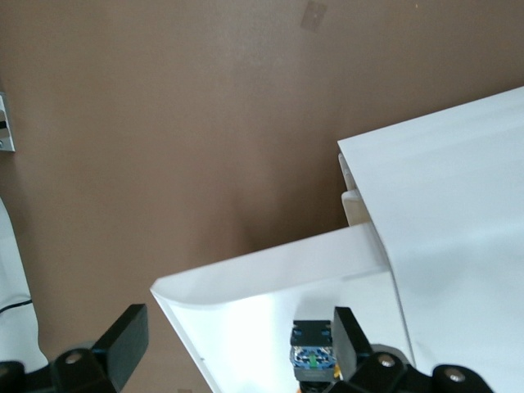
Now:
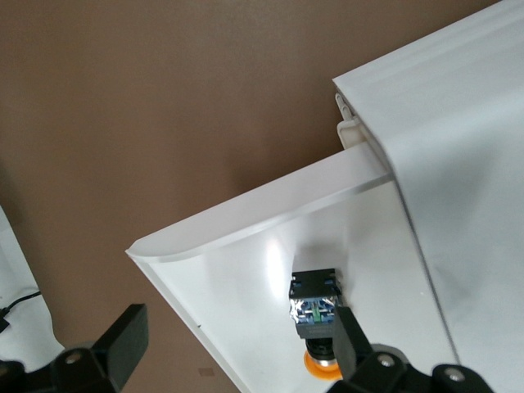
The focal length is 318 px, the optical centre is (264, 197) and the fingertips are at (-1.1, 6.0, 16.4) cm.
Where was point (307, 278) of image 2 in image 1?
[306, 327]
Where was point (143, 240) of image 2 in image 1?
[165, 281]
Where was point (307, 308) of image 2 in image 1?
[305, 354]
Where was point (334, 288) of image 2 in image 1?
[329, 339]
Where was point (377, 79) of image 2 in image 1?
[378, 158]
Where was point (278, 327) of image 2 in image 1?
[277, 371]
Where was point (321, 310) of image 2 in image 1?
[317, 357]
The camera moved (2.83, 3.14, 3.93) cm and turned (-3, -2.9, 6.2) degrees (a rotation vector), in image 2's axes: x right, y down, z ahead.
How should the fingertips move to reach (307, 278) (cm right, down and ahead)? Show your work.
Match in image 1: (306, 327)
Lens distortion: small
Without the rotation = (306, 327) rotated by (3, 2.9, -6.2) degrees = (334, 303)
Shift in x = 334 - 307 = 27 px
Pixels from centre = 334 - 264 = 70 px
Depth = (focal length * move right - pixels from centre * move ahead) / shift = (318 * 2.83 - 70 * 3.93) / 27 = (899.94 - 275.1) / 27 = 624.84 / 27 = 23.1 cm
Right of the camera = (x - centre x) * depth / focal length = (307 - 264) * 23.1 / 318 = 3.1 cm
Down from the camera = (y - centre y) * depth / focal length = (278 - 197) * 23.1 / 318 = 5.9 cm
From the fingertips = (right, down, depth) - fingertips = (3.1, 5.9, 23.1) - (-1.1, 6.0, 16.4) = (4.2, -0.1, 6.7) cm
Between the fingers? no
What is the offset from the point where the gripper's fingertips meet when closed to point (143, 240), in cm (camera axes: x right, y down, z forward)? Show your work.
Match in image 1: (165, 281)
Lens distortion: small
Without the rotation = (165, 281) rotated by (3, 2.9, -6.2) degrees = (192, 271)
Shift in x = 192 - 143 = 49 px
Pixels from centre = 192 - 264 = -72 px
Depth = (focal length * move right - pixels from centre * move ahead) / shift = (318 * 2.83 - (-72) * 3.93) / 49 = (899.94 - (-282.96)) / 49 = 1182.9 / 49 = 24.1 cm
Right of the camera = (x - centre x) * depth / focal length = (143 - 264) * 24.1 / 318 = -9.2 cm
Down from the camera = (y - centre y) * depth / focal length = (240 - 197) * 24.1 / 318 = 3.3 cm
From the fingertips = (right, down, depth) - fingertips = (-9.2, 3.3, 24.1) - (-1.1, 6.0, 16.4) = (-8.1, -2.7, 7.7) cm
Between the fingers? no
